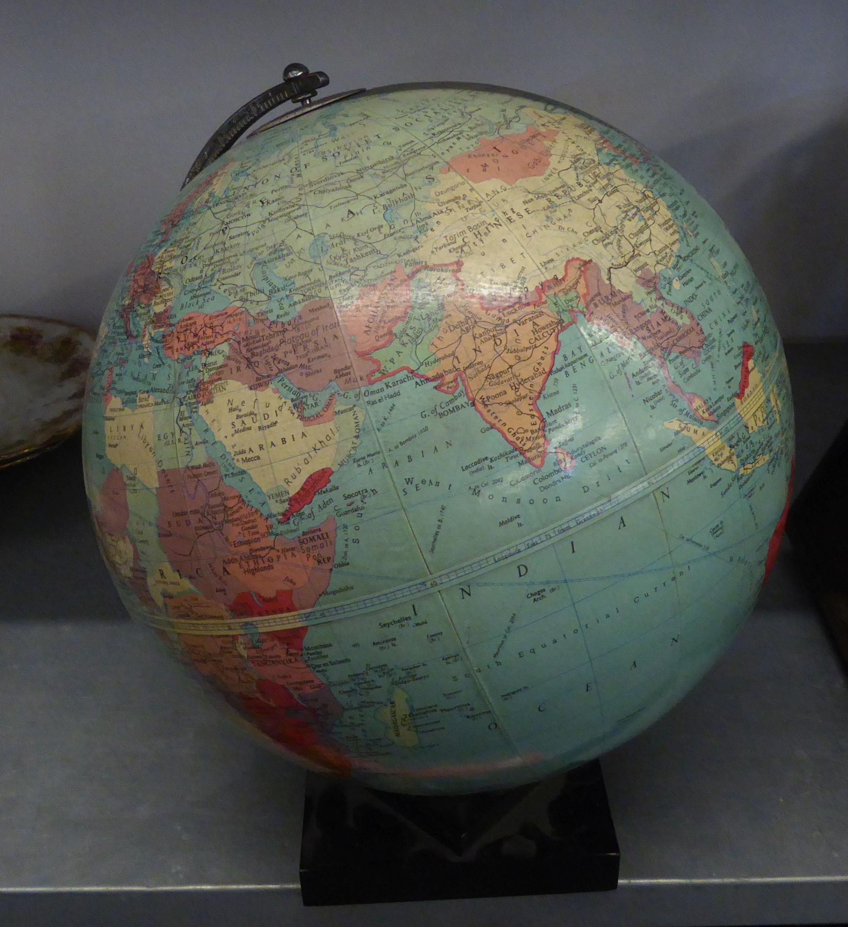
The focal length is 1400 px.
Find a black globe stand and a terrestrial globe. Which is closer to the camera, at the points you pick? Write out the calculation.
Black globe stand: pixel (457, 841), depth ≈ 65.2 cm
Terrestrial globe: pixel (441, 434), depth ≈ 51.9 cm
Depths: 51.9 < 65.2
Answer: terrestrial globe
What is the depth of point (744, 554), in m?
0.574
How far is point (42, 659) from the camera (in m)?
0.805
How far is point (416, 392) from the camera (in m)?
0.521
